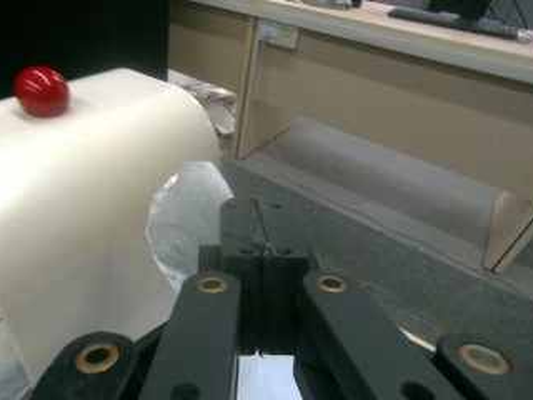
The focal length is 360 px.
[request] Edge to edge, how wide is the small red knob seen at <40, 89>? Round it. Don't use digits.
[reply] One inch.
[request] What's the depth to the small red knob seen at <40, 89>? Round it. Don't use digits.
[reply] Seven inches.
